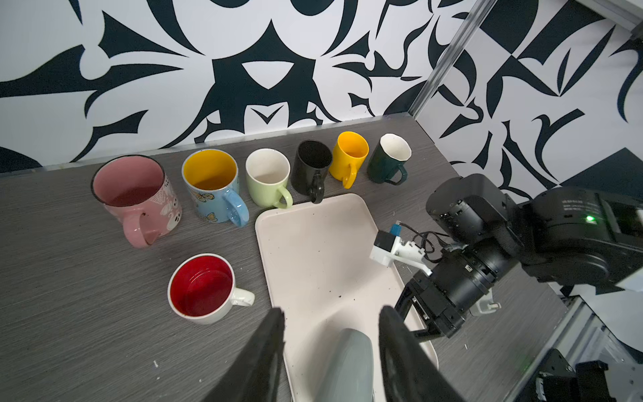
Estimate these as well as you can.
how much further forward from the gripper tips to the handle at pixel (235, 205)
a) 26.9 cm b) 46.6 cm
a

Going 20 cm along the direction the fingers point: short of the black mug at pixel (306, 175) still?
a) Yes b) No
a

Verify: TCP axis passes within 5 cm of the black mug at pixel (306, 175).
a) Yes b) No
b

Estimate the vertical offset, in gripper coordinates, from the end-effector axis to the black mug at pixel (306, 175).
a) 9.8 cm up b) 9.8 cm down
b

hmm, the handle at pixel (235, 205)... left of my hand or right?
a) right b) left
b

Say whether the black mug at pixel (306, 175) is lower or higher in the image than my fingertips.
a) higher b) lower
a

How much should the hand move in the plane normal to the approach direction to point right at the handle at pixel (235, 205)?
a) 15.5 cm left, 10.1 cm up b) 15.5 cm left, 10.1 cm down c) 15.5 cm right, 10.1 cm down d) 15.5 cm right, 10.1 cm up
b

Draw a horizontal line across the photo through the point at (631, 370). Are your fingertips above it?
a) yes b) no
a

